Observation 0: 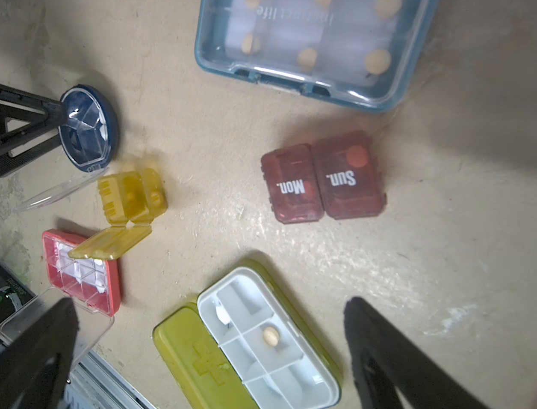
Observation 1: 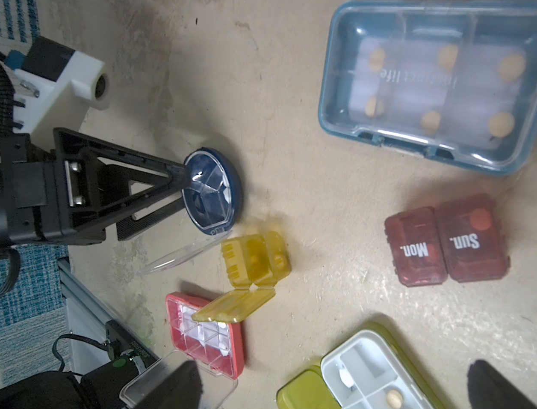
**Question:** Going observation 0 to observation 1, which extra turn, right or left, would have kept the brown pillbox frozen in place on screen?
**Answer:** right

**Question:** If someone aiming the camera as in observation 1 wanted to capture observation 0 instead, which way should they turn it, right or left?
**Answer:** right

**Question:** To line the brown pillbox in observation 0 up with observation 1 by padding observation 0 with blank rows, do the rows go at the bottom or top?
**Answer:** top

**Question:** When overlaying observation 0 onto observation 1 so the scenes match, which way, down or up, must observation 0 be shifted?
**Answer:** down

